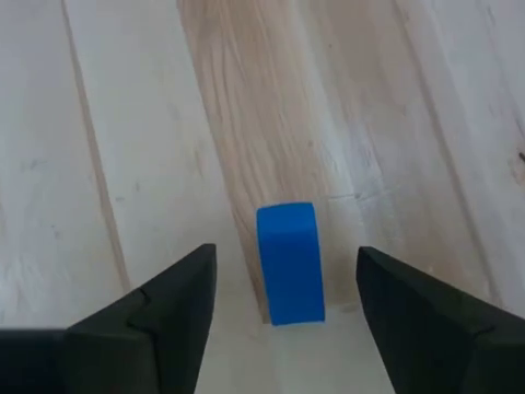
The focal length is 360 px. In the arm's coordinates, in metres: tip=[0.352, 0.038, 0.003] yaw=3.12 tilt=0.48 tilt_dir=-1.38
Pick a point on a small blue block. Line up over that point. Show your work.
Small blue block: at (289, 263)
Spot straight below the gripper: (289, 258)
Gap right in the image ≈ 0.000 m
Gap up in the image ≈ -0.001 m
Image right, in the arm's axes = (cos(yaw), sin(yaw)) = (cos(3.12), sin(3.12)) = (-1.000, 0.022)
Image up, in the arm's axes = (-sin(yaw), cos(yaw)) = (-0.022, -1.000)
Move = gap right × image right + gap up × image up = 0.000 × (-1.000, 0.022) + (-0.001) × (-0.022, -1.000) = (0.000, 0.001) m
Goal = tip + move = (0.352, 0.038) + (0.000, 0.001) = (0.352, 0.039) m
Distance to move = √(0.000² + 0.001²) = 0.001 m
Lined up already (within 0.02 m)? 0.001 < 0.02, so yes
